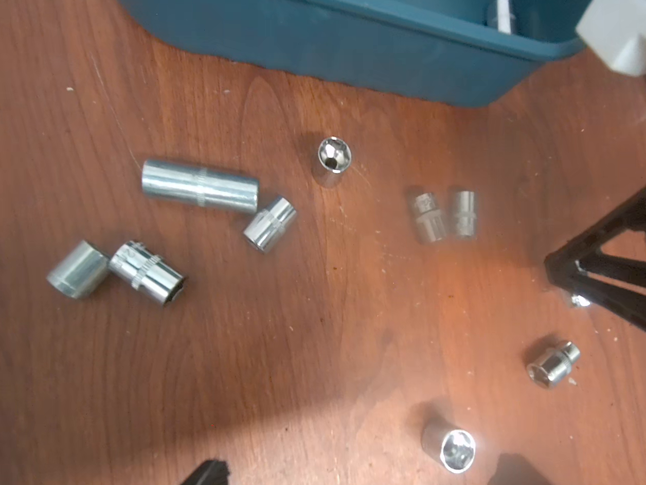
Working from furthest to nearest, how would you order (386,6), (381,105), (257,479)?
(381,105), (257,479), (386,6)

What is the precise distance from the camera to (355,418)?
171 millimetres

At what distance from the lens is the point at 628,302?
0.143 m

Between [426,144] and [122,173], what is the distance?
159mm

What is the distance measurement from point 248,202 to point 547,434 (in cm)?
21.1

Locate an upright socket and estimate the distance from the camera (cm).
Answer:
(451, 445), 16.1 cm

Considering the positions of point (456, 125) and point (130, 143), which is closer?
point (130, 143)

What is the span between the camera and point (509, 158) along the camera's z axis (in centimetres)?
21.4

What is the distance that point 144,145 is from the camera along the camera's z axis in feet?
0.593

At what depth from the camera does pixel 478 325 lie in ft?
0.625

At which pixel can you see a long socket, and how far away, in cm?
(199,186), 16.4 cm

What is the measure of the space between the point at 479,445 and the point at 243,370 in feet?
0.444

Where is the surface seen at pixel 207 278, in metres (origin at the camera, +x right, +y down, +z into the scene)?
(-0.054, 0.017, 0.174)

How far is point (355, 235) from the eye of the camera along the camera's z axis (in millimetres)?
189

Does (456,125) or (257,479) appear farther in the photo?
(456,125)

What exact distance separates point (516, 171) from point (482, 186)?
0.028 metres

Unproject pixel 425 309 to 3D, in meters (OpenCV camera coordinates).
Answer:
(0.058, 0.036, 0.187)

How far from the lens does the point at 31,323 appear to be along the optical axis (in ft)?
0.525

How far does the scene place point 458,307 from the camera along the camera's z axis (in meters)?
0.191
